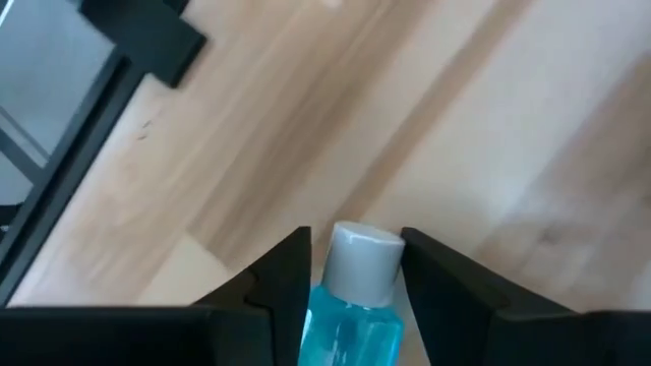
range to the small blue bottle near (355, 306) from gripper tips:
0.02 meters
